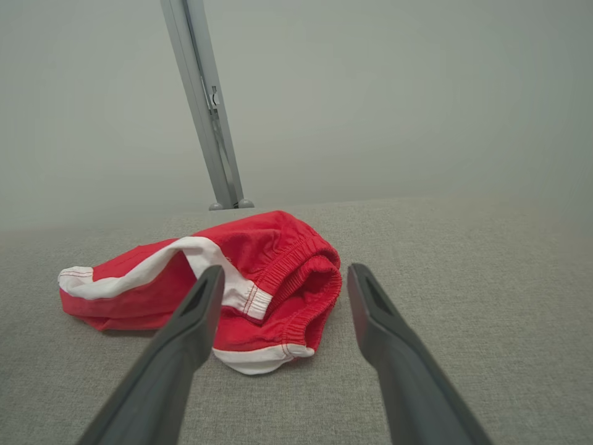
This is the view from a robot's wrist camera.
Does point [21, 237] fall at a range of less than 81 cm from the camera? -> Yes
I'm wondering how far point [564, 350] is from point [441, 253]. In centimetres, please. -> 13.1
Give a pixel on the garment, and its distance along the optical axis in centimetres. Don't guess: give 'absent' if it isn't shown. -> [236, 288], 22.3 cm
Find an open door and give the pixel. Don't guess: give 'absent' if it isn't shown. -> absent
